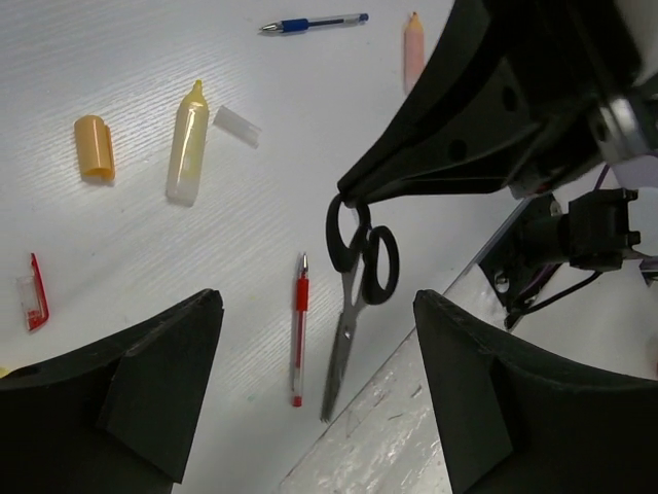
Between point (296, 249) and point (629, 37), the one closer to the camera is point (629, 37).
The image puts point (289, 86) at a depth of 39 cm.
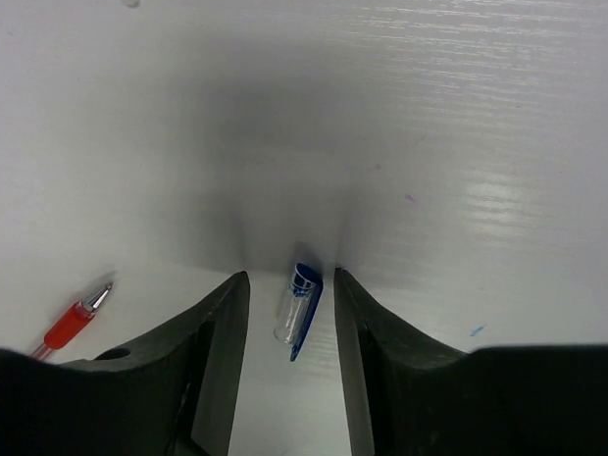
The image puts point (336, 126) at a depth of 12 cm.
